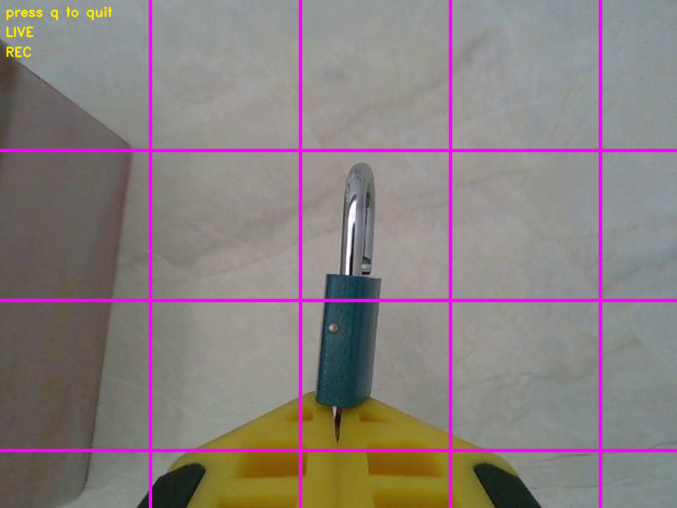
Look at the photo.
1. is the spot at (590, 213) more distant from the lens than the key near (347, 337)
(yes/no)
Yes
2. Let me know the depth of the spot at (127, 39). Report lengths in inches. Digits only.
9.0
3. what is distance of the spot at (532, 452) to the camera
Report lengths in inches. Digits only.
6.7
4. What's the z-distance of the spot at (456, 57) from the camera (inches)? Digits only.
8.0
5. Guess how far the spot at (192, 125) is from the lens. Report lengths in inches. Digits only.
8.4
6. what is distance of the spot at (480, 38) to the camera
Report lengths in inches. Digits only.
8.0
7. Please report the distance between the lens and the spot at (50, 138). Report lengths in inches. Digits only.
6.3
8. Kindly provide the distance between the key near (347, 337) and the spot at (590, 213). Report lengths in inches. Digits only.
6.0
